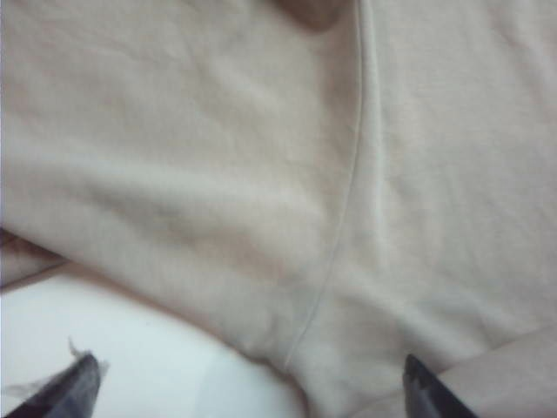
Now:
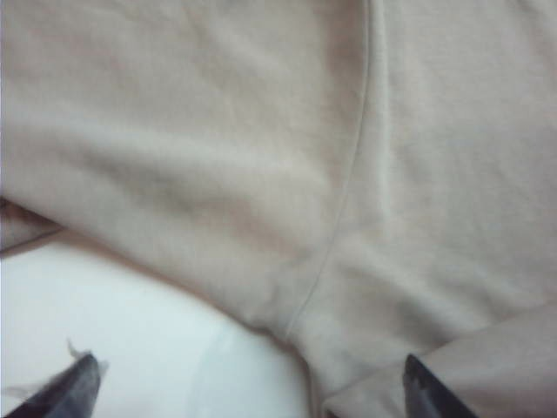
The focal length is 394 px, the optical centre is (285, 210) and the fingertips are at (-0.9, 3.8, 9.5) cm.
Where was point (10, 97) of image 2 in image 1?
[19, 135]
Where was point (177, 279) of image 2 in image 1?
[178, 311]
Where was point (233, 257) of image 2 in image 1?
[233, 287]
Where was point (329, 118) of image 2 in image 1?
[325, 151]
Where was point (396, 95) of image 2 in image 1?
[389, 128]
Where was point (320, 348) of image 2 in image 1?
[319, 378]
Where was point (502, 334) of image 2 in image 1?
[496, 361]
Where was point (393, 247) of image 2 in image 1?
[389, 276]
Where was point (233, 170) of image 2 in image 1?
[233, 202]
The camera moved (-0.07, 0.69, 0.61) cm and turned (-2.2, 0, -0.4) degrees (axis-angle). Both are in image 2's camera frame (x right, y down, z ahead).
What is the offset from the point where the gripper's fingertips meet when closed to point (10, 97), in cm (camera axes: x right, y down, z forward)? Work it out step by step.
In image 1: (19, 135)
Lens distortion: small
With the camera's turn undone = (19, 135) rotated by (2.2, 0, 0.4) degrees = (17, 117)
Parallax in y = 117 − 97 = 20 px
Pixels from centre = 117 − 210 = -93 px
Depth = (focal length × move down − pixels from centre × move ahead) / parallax = (394 × 0.69 − (-93) × 0.61) / 20 = (271.86 − (-56.73)) / 20 = 328.59 / 20 = 16.4 cm
Right of the camera = (x − centre x) × depth / focal length = (10 − 285) × 16.4 / 394 = -11.4 cm
Down from the camera = (y − centre y) × depth / focal length = (97 − 210) × 16.4 / 394 = -4.7 cm
Offset = (right, down, depth) − fingertips = (-11.4, -4.7, 16.4) − (-0.9, 3.8, 9.5) = (-10.5, -8.5, 6.9) cm
Would closing now pinch that exact spot? no
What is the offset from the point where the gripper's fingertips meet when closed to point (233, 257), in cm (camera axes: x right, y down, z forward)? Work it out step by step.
In image 1: (233, 287)
Lens distortion: small
With the camera's turn undone = (233, 287) rotated by (2.2, 0, 0.4) degrees = (233, 271)
Parallax in y = 271 − 257 = 14 px
Pixels from centre = 271 − 210 = 61 px
Depth = (focal length × move down − pixels from centre × move ahead) / parallax = (394 × 0.69 − 61 × 0.61) / 14 = (271.86 − 37.21) / 14 = 234.65 / 14 = 16.8 cm
Right of the camera = (x − centre x) × depth / focal length = (233 − 285) × 16.8 / 394 = -2.2 cm
Down from the camera = (y − centre y) × depth / focal length = (257 − 210) × 16.8 / 394 = 2.0 cm
Offset = (right, down, depth) − fingertips = (-2.2, 2.0, 16.8) − (-0.9, 3.8, 9.5) = (-1.3, -1.8, 7.3) cm
Would closing now pinch that exact spot? no
